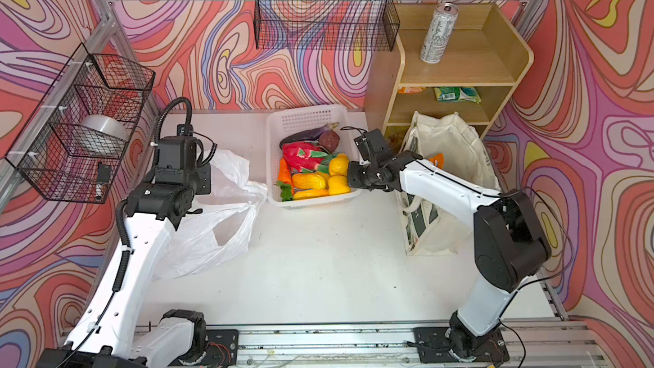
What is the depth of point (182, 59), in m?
1.11
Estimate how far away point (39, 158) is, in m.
0.67
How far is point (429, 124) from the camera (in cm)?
88.9
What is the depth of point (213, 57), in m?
1.11
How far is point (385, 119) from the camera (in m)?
0.96
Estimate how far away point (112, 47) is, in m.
1.00
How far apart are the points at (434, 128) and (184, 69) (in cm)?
83.0
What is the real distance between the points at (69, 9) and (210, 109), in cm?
54.5
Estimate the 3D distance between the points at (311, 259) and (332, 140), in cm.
36.7
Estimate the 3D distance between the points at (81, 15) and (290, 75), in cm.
63.0
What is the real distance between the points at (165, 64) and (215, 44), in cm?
19.6
